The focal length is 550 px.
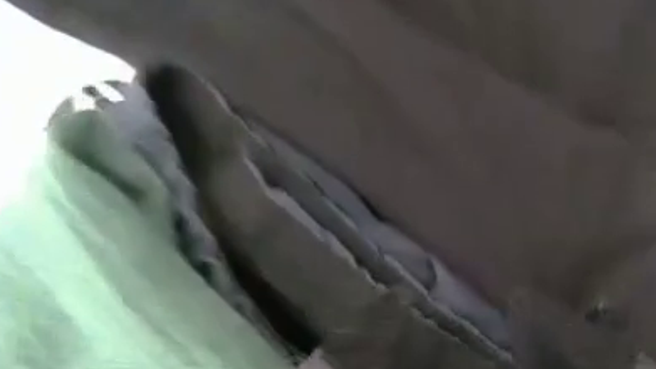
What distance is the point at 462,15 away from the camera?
21.5 cm

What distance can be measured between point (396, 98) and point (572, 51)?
0.07 m

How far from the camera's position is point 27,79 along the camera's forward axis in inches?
12.41

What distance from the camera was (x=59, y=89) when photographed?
1.012ft

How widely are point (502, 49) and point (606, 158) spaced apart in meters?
0.06

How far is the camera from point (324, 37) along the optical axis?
224mm

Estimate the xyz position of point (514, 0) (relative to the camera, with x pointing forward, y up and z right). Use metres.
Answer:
(0.210, 0.072, 0.073)

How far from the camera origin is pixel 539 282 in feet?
0.65

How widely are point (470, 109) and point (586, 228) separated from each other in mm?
64

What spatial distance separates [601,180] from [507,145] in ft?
0.12

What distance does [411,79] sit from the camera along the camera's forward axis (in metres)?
0.21

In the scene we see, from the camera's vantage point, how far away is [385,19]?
22.2cm

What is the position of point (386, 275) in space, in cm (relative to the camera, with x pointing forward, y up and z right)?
(18.7, -3.2, 2.1)

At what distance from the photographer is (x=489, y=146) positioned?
8.11 inches
